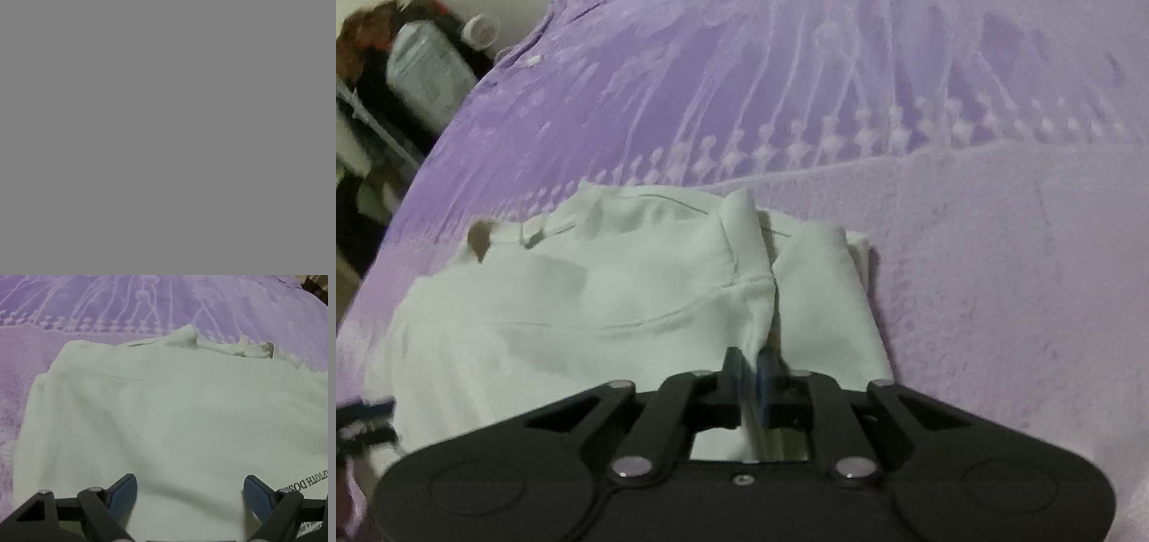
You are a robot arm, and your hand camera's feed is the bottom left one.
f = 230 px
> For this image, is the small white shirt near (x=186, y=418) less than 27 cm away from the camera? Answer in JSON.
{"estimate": true}
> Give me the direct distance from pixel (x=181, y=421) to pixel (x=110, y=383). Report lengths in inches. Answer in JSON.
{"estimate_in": 2.8}
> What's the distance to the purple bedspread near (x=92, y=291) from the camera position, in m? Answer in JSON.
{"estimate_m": 0.390}
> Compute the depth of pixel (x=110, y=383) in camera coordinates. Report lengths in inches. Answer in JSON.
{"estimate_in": 7.9}
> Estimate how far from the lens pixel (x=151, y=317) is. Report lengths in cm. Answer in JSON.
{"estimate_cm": 36.0}
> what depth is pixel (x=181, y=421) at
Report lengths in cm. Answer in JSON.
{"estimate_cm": 18.5}
